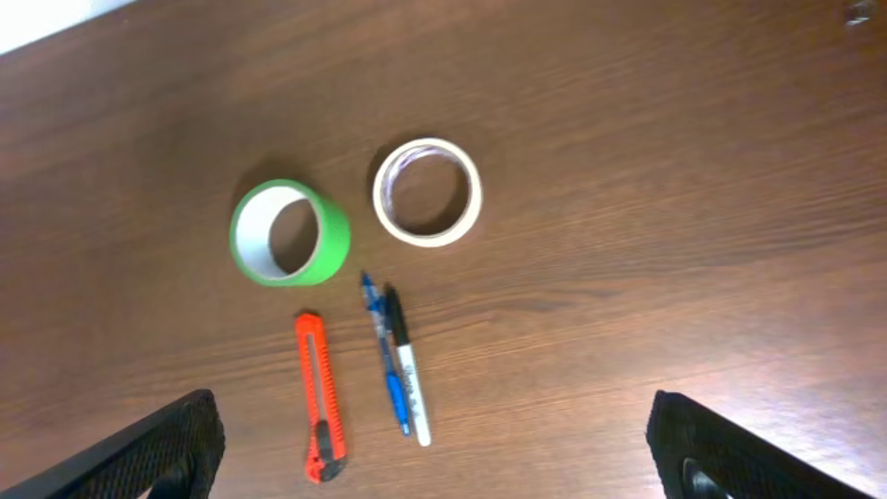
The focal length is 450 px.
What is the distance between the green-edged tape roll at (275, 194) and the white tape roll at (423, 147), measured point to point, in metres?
0.137 m
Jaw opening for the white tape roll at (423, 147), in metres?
0.093 m
